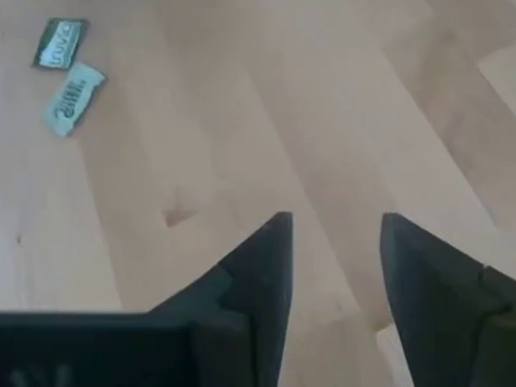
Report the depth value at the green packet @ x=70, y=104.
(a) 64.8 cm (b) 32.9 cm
(b)
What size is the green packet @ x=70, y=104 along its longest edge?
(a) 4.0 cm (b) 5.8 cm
(b)
